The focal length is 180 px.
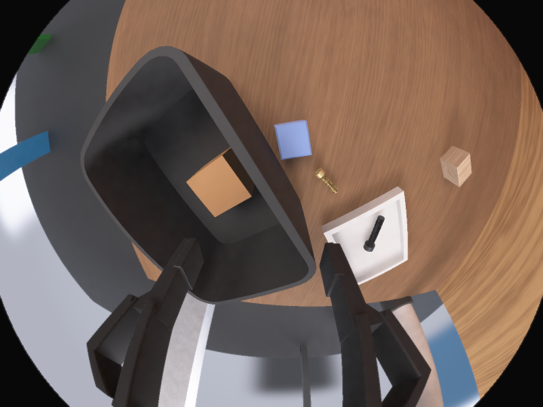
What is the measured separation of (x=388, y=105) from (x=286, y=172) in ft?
0.430

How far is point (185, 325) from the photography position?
916mm

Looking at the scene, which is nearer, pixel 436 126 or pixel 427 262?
pixel 436 126

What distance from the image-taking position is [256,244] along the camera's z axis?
193 mm

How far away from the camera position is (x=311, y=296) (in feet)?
0.949

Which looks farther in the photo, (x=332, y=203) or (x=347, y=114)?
(x=332, y=203)

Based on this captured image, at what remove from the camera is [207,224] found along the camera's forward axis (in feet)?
0.676

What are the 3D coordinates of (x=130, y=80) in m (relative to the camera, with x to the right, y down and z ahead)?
(-0.075, -0.065, 0.056)

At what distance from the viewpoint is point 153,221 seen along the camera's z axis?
0.137m

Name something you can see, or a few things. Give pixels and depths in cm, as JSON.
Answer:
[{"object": "tray", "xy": [361, 232], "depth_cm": 21.0}, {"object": "bin", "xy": [169, 149], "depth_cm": 16.0}, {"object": "bolt", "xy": [326, 180], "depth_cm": 17.1}, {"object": "block", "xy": [222, 183], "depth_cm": 13.6}]

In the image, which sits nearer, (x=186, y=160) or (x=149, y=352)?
(x=149, y=352)

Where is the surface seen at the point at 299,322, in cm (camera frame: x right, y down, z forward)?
(33.6, 145.2, 182.8)

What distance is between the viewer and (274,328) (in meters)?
1.949

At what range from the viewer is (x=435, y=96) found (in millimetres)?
119

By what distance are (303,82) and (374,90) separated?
7.2 centimetres

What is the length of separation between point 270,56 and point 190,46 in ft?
0.261

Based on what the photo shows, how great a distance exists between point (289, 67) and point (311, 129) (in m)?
0.063

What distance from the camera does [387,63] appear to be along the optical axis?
11.2 centimetres
